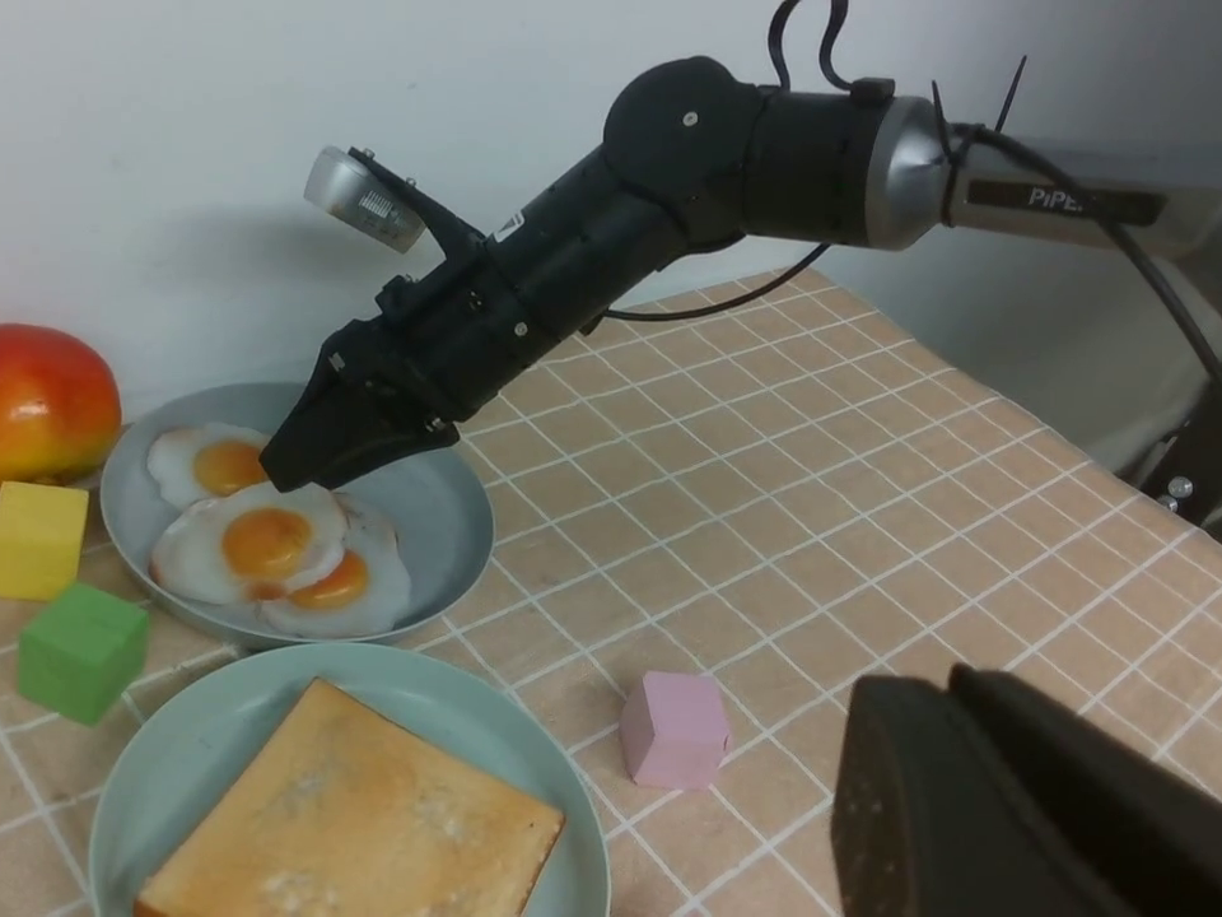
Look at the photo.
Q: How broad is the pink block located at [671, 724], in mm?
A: 47 millimetres
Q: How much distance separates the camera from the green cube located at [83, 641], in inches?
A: 17.4 inches
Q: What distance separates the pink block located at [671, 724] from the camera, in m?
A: 0.483 metres
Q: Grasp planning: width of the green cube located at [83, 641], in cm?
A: 4.8 centimetres
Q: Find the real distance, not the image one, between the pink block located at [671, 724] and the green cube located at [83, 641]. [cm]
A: 23.9 centimetres
